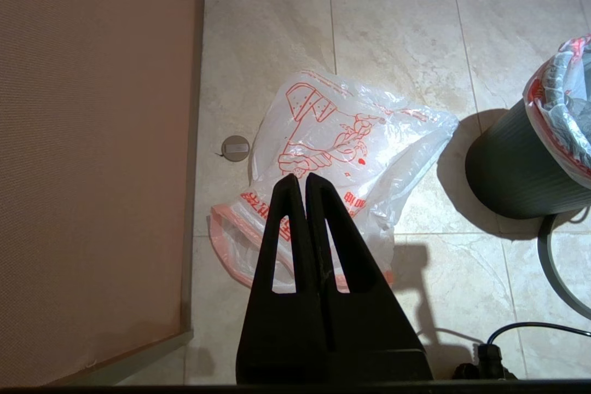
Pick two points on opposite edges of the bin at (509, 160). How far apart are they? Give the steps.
True span ≈ 18.7 cm
Edge pixels: (484, 131), (556, 213)
Span in pixels = √((556 - 484)² + (213 - 131)²) = 109 px
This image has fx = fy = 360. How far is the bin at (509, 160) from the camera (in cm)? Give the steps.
Distance from the camera = focal length × true span / span in pixels = 360 × 18.7 / 109 = 61.8 cm
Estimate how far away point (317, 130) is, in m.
0.653
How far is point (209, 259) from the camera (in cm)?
66.4
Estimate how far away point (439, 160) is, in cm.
74.2
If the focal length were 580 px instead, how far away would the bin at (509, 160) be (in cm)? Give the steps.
Distance from the camera = focal length × true span / span in pixels = 580 × 18.7 / 109 = 99.5 cm
